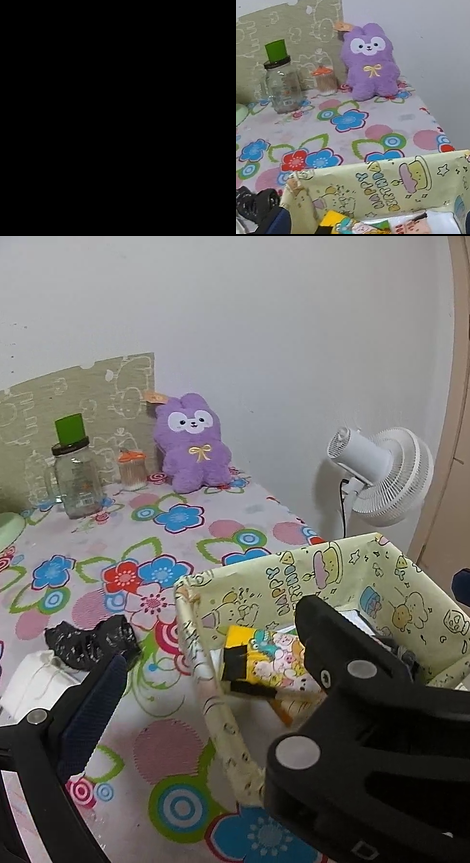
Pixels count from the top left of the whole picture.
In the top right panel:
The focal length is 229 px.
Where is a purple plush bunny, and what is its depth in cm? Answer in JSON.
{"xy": [372, 60], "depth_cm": 54.1}
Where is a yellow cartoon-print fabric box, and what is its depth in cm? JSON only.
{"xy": [379, 185], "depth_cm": 23.8}
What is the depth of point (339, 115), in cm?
52.1
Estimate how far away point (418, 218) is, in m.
0.254
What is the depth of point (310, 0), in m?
0.525
